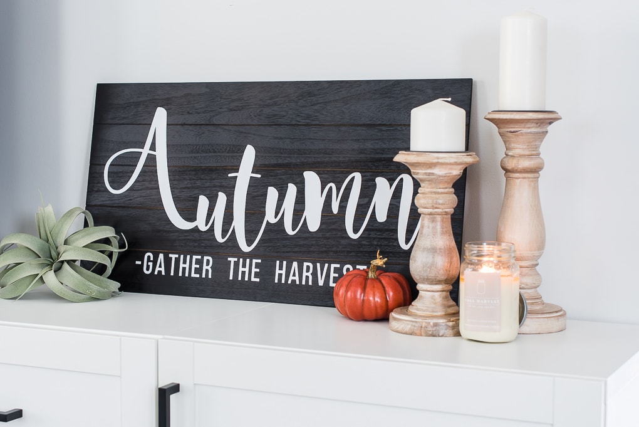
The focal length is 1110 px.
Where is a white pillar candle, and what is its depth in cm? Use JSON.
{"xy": [522, 62], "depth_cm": 156.2}
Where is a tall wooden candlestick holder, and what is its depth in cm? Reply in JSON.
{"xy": [527, 209], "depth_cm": 157.8}
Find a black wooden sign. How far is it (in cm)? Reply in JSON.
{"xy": [259, 184], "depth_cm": 182.5}
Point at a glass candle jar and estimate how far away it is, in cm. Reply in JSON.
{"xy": [488, 293], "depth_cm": 147.8}
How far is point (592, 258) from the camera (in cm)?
167.7
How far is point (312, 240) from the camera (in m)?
1.784
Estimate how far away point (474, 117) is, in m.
1.734
